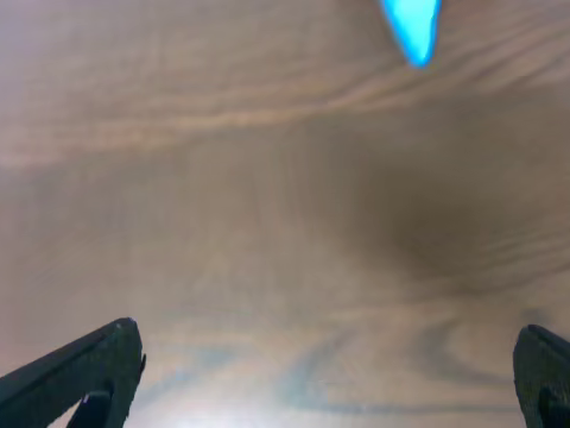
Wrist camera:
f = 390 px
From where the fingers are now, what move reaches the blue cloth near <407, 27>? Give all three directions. I'd say 6.9 centimetres to the right, 7.8 centimetres up and 29.1 centimetres forward.
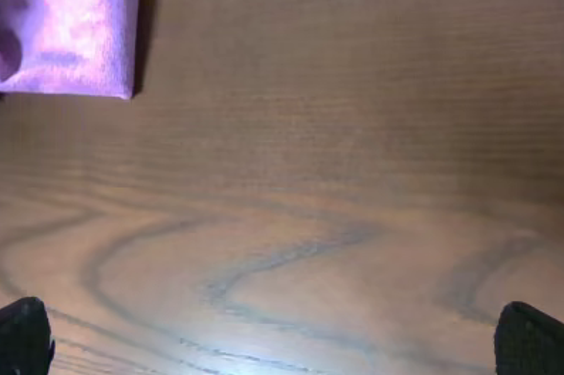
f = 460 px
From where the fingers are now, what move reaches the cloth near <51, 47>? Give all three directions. I'd say 16.6 centimetres to the left, 1.0 centimetres up and 28.3 centimetres forward.
